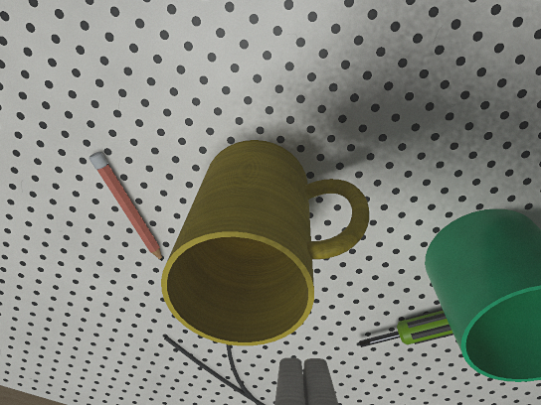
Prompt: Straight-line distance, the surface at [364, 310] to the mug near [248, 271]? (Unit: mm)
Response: 144

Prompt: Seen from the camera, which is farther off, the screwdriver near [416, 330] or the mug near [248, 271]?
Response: screwdriver

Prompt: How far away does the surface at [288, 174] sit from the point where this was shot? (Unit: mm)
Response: 252

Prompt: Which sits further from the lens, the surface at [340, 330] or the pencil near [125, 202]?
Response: surface at [340, 330]

